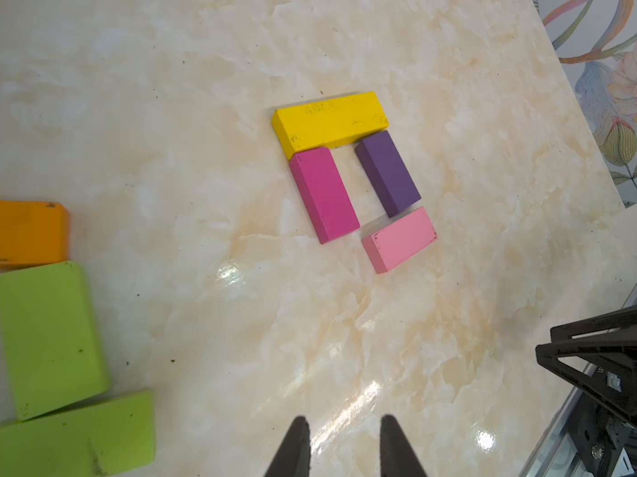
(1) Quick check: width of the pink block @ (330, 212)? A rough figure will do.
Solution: 31 mm
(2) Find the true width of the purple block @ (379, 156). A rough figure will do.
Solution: 31 mm
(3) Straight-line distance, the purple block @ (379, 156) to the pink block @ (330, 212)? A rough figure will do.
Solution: 65 mm
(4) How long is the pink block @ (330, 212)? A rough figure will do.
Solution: 60 mm
